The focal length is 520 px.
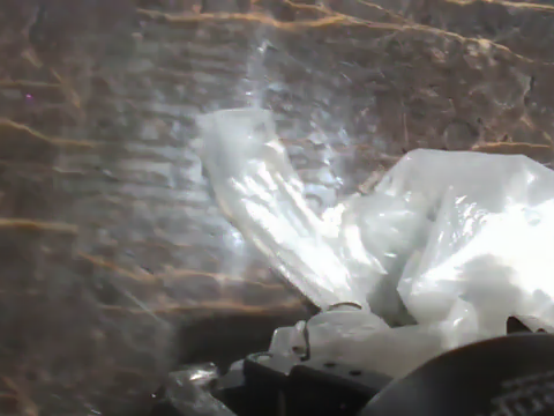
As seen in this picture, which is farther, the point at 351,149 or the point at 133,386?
the point at 351,149

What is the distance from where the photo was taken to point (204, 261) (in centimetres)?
24.7

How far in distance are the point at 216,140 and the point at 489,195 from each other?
130 mm

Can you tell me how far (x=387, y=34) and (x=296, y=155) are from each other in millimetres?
81

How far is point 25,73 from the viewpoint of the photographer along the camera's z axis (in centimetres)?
25.0

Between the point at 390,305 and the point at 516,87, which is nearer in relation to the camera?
the point at 390,305

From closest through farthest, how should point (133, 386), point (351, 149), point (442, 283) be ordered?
point (442, 283) < point (133, 386) < point (351, 149)

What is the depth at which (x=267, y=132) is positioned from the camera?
10.09 inches

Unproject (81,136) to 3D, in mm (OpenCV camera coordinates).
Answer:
(-90, -33, 249)

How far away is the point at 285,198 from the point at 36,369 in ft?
0.43

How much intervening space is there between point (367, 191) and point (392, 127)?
0.04 m

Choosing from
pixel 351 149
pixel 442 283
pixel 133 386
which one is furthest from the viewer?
pixel 351 149

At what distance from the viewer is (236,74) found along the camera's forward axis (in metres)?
0.26

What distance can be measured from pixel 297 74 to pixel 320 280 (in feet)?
0.34

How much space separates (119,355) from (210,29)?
0.16 m

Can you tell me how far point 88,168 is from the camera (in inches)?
9.73

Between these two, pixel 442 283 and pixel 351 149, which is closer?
pixel 442 283

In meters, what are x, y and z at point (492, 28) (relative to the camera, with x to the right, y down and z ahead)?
(0.115, -0.096, 0.274)

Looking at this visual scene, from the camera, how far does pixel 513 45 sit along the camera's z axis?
27.4cm

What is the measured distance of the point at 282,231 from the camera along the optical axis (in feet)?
0.78

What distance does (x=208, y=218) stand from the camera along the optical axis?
249 millimetres

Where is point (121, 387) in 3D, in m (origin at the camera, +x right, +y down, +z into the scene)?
(-0.068, 0.079, 0.237)

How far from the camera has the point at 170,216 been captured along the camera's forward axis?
248 millimetres
